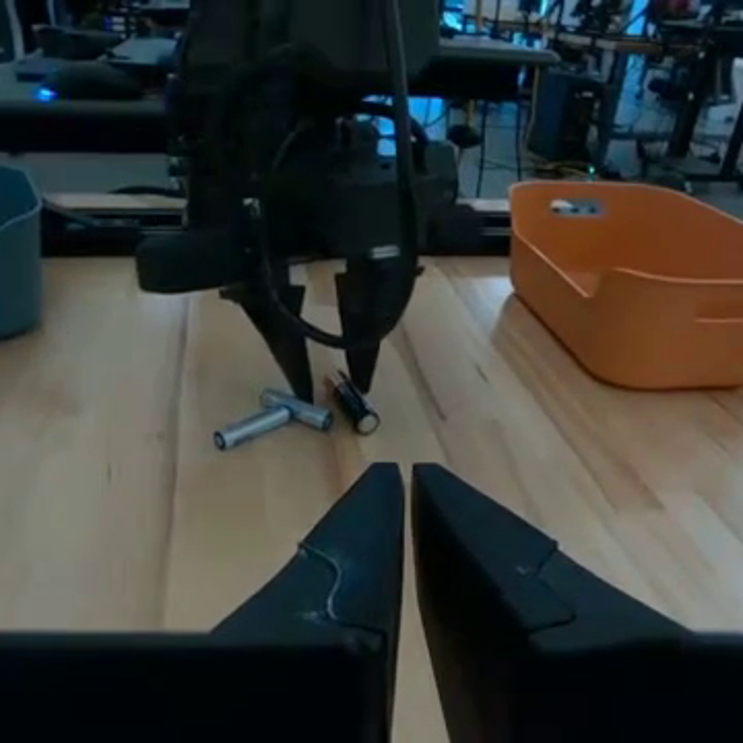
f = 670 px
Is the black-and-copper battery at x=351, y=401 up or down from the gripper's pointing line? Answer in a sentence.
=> For pointing at the black-and-copper battery at x=351, y=401, the required vertical shift in gripper coordinates is down.
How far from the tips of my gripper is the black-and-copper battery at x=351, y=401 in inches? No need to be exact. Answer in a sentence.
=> The straight-line distance between the gripper tips and the black-and-copper battery at x=351, y=401 is 10 inches.
